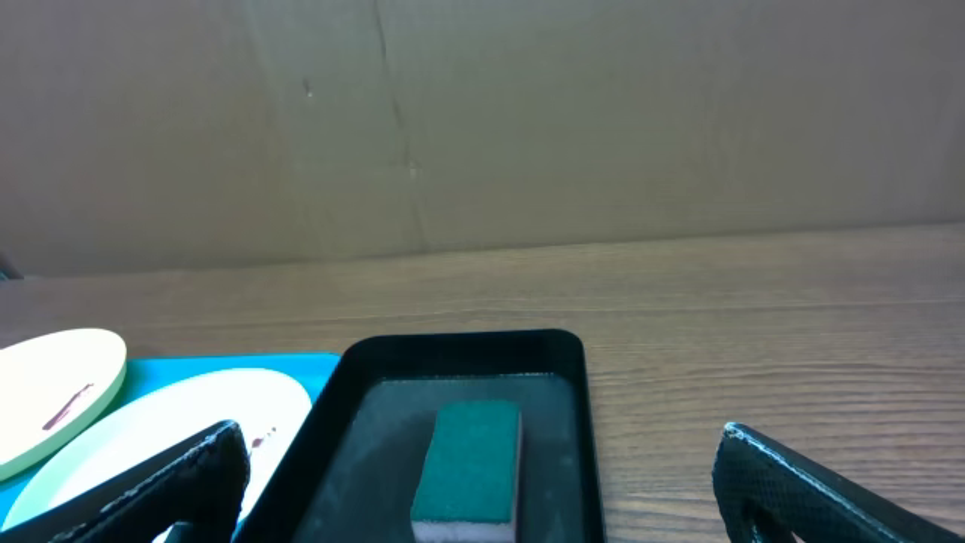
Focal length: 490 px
The camera is separated from the wet black tray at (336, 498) by 312mm.
The camera is separated from the sponge by 261mm.
In the gripper frame, the vertical correction needed to align with the wet black tray is 192mm down.
